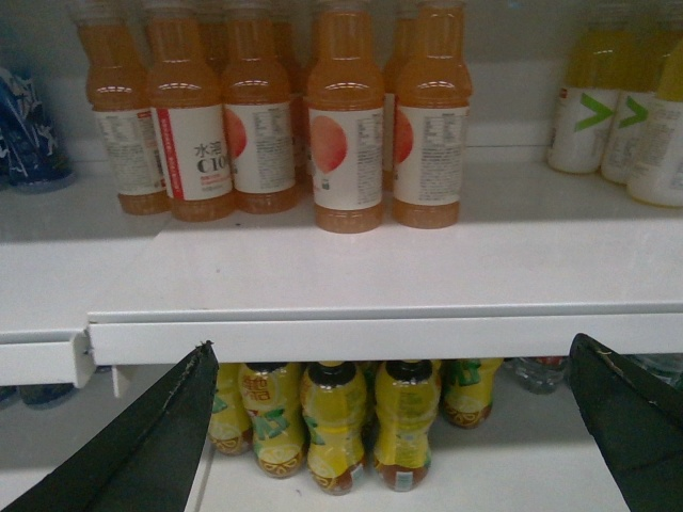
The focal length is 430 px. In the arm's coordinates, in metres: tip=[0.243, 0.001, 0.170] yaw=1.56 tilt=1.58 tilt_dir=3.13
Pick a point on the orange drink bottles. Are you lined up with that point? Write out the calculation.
Orange drink bottles: at (212, 116)
Spot straight below the gripper: below the picture
Gap right in the picture ≈ -0.126 m
Gap up in the picture ≈ 0.317 m
Picture right, in the arm's axes = (cos(yaw), sin(yaw)) = (cos(1.56), sin(1.56)) = (0.011, 1.000)
Picture up, in the arm's axes = (-sin(yaw), cos(yaw)) = (-1.000, 0.011)
Move = gap right × picture right + gap up × picture up = -0.126 × (0.011, 1.000) + 0.317 × (-1.000, 0.011) = (-0.318, -0.123) m
Target = tip + move = (0.243, 0.001) + (-0.318, -0.123) = (-0.075, -0.122) m
Length of the move = √((-0.318)² + (-0.123)²) = 0.341 m
Lined up (within 0.02 m)? 0.341 ≥ 0.02, so no
